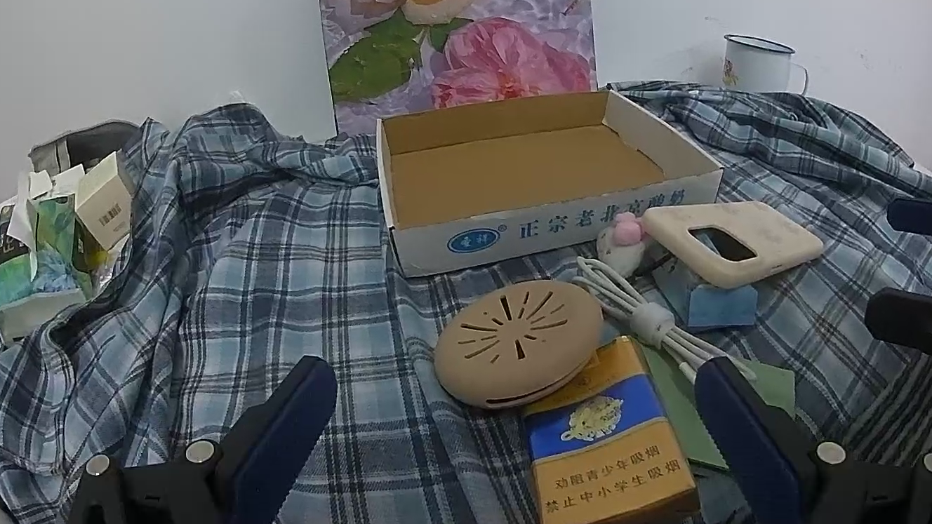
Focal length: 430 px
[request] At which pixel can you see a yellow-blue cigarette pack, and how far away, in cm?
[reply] (608,452), 13 centimeters
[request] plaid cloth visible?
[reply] yes
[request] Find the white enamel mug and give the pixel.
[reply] (763,63)
